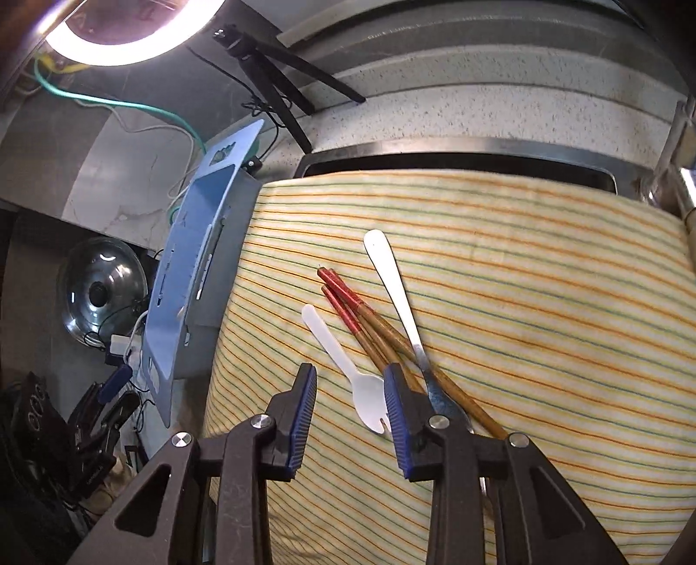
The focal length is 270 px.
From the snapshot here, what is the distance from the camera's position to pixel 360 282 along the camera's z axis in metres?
0.186

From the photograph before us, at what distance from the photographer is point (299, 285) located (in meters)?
0.218

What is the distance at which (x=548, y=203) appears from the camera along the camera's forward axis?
120 millimetres

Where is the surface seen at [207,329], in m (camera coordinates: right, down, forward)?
(-0.160, 0.031, 0.272)

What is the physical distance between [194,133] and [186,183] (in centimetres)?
24.8

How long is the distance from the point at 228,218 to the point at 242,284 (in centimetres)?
7.4

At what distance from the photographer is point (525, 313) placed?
12.1cm

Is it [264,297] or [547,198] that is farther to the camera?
[264,297]

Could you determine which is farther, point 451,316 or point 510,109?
point 510,109

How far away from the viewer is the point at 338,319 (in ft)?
0.625

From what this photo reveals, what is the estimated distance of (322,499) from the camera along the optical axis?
16.4cm

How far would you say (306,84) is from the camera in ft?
0.938

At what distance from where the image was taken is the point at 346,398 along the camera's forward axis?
0.174 m

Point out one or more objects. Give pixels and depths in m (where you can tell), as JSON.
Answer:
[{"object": "steel pot lid", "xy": [102, 291]}, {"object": "striped cloth", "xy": [522, 270], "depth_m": 0.125}]

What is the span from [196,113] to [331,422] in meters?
0.603

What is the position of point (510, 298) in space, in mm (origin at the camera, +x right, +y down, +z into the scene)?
(87, -2, 127)

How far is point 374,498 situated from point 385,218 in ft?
0.639

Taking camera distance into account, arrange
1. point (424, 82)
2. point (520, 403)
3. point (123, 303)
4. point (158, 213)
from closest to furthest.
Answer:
point (520, 403) → point (424, 82) → point (158, 213) → point (123, 303)
